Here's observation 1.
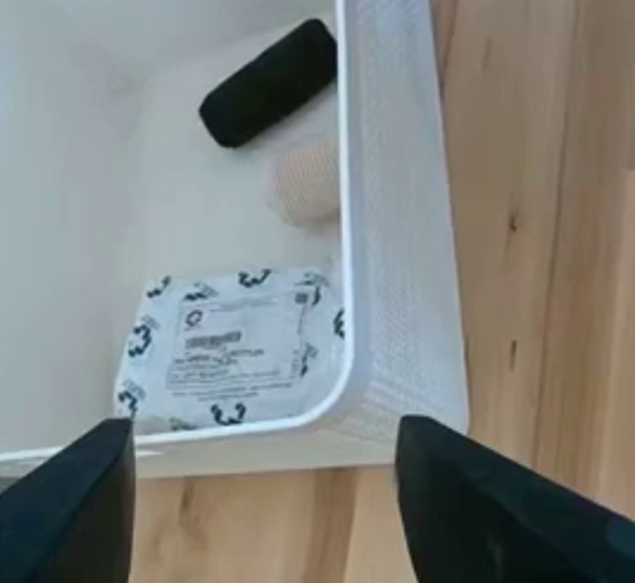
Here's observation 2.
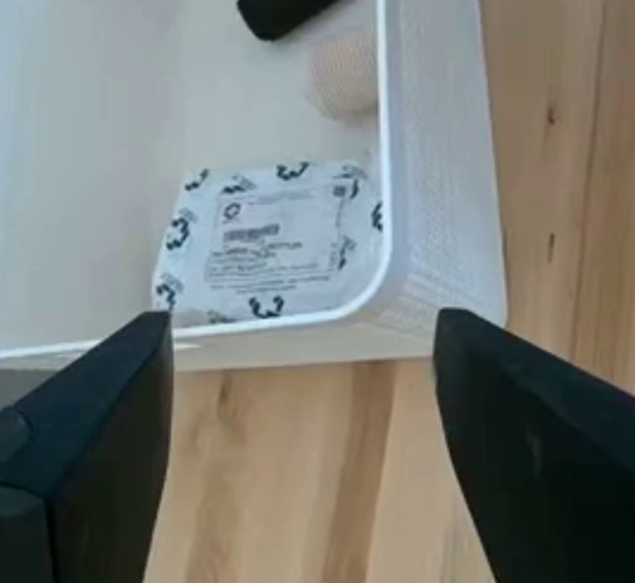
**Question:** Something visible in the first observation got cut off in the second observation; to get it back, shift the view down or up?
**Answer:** Up.

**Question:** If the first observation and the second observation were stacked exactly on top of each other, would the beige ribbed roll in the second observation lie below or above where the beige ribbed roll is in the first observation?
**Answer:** Above.

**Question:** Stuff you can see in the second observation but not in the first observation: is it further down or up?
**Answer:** Down.

